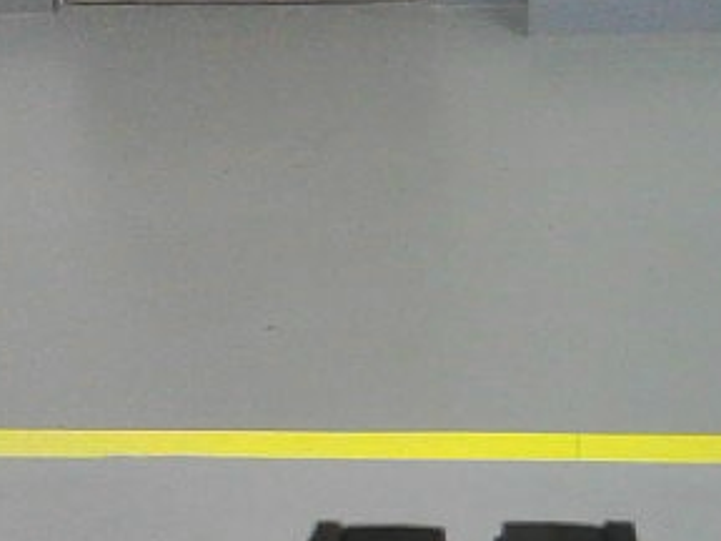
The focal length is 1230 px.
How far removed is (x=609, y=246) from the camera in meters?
1.903

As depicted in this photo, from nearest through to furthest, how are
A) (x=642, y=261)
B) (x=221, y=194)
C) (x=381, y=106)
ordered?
(x=642, y=261), (x=221, y=194), (x=381, y=106)

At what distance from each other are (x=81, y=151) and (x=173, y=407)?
34.56 inches

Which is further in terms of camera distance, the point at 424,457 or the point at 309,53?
the point at 309,53

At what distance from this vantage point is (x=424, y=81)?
254.6cm

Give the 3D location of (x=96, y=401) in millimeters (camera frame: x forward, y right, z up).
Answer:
(1689, -351, -176)

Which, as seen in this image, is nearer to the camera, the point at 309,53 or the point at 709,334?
the point at 709,334

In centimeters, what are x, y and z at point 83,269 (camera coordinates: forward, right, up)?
(200.1, -43.4, 0.1)

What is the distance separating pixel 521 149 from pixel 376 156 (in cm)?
26.5

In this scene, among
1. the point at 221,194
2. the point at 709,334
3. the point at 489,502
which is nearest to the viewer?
the point at 489,502

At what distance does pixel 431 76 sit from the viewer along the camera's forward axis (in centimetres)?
255.6

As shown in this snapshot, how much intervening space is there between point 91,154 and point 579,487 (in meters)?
1.306

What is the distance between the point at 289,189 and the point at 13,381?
0.628 m

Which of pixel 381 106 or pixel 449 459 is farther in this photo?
pixel 381 106

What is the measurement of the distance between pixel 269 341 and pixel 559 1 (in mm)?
1248

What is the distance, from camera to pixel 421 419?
1.580 m

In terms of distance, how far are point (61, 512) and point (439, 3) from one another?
5.853ft

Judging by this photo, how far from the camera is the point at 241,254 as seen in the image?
6.564 ft

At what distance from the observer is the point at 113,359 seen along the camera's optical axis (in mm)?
1776

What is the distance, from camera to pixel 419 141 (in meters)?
2.296

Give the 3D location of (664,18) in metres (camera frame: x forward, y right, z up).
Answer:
(2.637, 0.658, 0.547)

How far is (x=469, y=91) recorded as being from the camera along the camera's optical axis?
2.474m

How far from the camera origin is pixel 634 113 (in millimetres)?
2319
